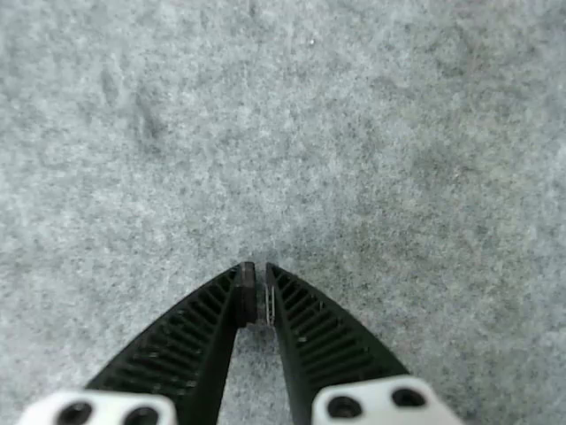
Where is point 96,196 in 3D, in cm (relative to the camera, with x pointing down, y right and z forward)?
(-0.4, -6.8, 15.8)

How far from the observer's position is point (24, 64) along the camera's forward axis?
160 mm

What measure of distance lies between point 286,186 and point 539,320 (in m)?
0.110

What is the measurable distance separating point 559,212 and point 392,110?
0.247 ft

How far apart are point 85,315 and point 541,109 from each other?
0.195 m

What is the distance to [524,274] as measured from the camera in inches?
6.08

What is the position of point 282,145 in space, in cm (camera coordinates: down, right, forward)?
(-2.4, 0.5, 15.7)

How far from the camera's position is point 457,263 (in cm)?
15.5

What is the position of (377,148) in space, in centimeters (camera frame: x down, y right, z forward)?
(-2.3, 4.2, 15.6)

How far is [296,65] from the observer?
158 mm

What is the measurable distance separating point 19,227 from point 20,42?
7.4 cm

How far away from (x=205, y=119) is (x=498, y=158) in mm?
114

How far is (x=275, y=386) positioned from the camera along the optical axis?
15.7cm

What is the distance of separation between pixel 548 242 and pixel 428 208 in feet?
0.156

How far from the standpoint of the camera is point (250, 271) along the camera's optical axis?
13.2cm

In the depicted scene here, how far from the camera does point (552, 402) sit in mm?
153

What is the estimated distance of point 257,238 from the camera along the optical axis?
15.7 centimetres

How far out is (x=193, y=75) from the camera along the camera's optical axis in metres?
0.158
